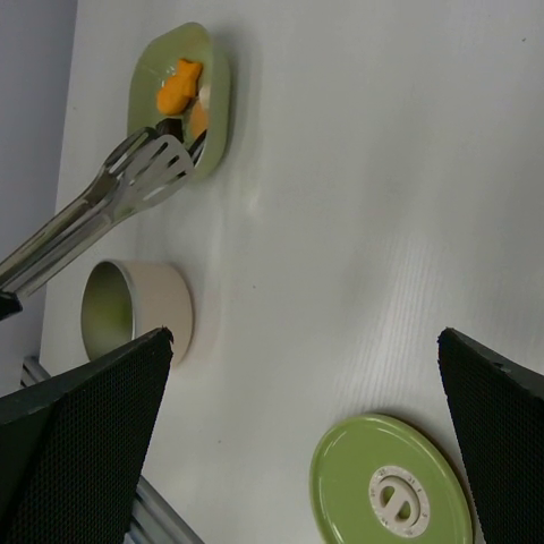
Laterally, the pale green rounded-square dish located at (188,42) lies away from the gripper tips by 0.117 m left.
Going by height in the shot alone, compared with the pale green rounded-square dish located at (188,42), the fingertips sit lower.
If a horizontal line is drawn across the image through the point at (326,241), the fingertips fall below it.
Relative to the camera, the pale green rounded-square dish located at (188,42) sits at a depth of 0.435 m.
